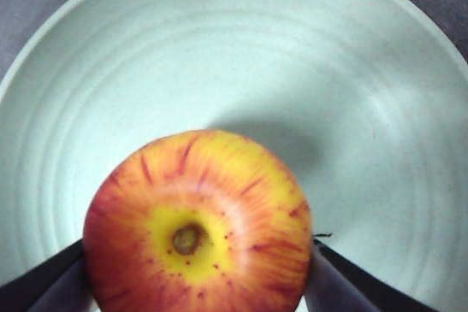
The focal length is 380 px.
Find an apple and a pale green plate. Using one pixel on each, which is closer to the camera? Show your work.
Apple: pixel (198, 225), depth: about 10.2 cm
Pale green plate: pixel (309, 59), depth: about 15.2 cm
Depths: 10.2 < 15.2
Closer to the camera: apple
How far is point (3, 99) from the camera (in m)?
0.149
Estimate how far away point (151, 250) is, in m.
0.100
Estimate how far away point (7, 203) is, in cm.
15.9
